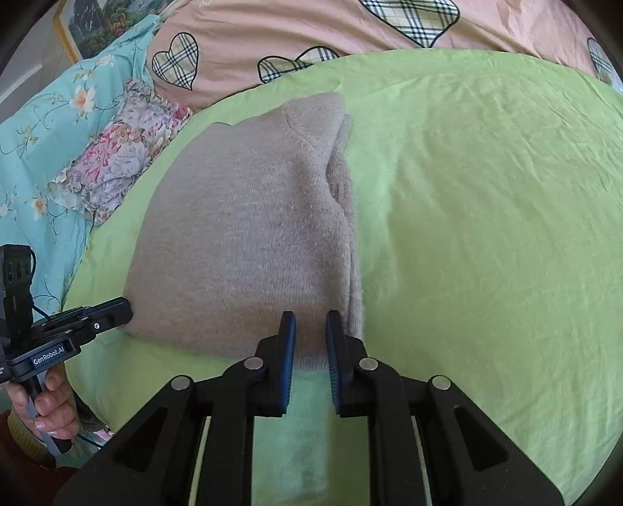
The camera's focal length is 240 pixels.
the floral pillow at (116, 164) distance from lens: 45 centimetres.
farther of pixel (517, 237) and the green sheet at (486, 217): The green sheet at (486, 217).
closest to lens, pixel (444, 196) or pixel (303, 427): Pixel (303, 427).
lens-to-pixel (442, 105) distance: 24 centimetres.
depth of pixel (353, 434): 10 centimetres.
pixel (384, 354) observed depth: 11 centimetres.
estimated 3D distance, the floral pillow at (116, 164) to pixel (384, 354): 71 centimetres.
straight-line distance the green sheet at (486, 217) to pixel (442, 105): 22 centimetres.
